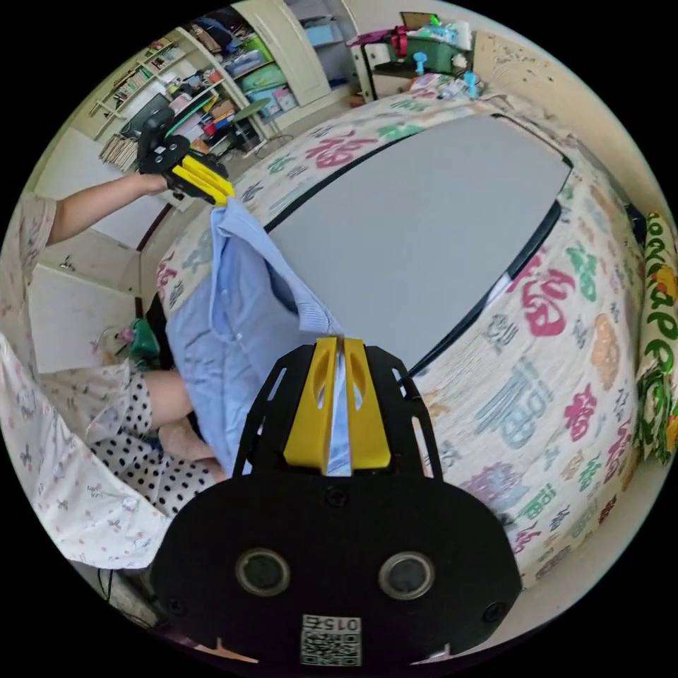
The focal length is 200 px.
1. What's nearer the camera in this picture, the surface at column 181, row 295 or the surface at column 472, row 336?
the surface at column 472, row 336
2. From the camera, how far is the surface at column 369, row 233?
458 mm
3. camera to the surface at column 430, row 263 distance pls
413 mm
4. hey which is further back, the surface at column 373, row 280 or the surface at column 284, row 240
the surface at column 284, row 240
5. camera to the surface at column 332, row 170 distance pls
524 mm
